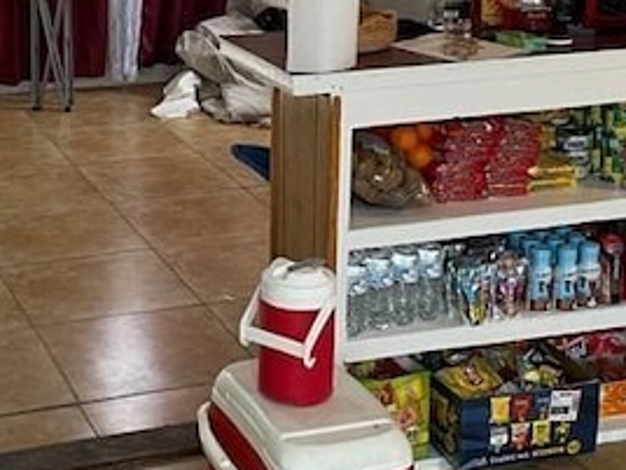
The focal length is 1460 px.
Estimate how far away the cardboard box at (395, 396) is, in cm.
311.7
